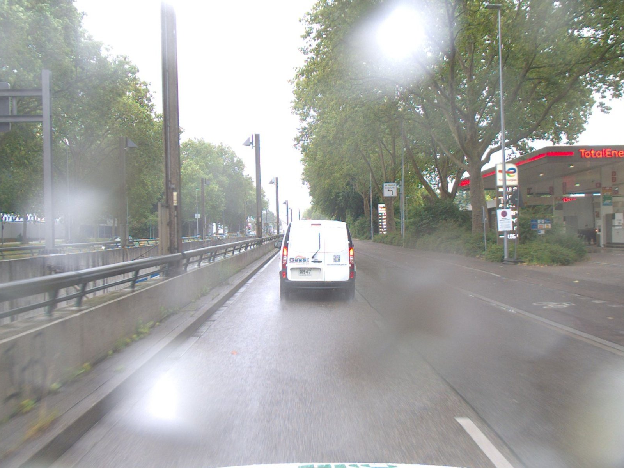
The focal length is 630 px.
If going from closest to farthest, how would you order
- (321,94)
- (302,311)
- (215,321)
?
1. (215,321)
2. (302,311)
3. (321,94)

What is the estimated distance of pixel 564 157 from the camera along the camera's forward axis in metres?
36.3

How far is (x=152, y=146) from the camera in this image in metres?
65.4

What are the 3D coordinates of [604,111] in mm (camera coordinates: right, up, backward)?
(18217, 7290, -39111)

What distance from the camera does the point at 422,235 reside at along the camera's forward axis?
152ft

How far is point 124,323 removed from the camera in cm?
759

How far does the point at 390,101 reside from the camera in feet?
156

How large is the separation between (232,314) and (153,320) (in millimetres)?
3030

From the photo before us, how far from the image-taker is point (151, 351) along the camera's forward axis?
25.0 feet

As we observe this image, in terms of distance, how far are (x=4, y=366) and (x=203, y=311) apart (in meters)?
6.87

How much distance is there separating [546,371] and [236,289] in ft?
32.6

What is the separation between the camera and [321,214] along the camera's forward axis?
1376cm

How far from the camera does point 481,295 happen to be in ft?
51.2

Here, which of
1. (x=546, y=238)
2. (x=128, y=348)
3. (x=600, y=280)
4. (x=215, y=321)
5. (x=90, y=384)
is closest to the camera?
(x=90, y=384)

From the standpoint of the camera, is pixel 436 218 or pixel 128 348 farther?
pixel 436 218

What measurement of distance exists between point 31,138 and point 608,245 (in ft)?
147

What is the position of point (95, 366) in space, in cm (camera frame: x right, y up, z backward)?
(-224, -130, -652)

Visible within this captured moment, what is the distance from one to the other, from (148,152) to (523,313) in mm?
63224

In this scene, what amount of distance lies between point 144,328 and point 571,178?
47990 mm

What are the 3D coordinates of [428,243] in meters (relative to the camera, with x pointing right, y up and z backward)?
(7.61, -0.58, -41.06)

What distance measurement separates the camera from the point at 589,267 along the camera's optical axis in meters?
22.7

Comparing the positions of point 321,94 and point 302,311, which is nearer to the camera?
point 302,311

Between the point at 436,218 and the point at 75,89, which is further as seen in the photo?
the point at 436,218
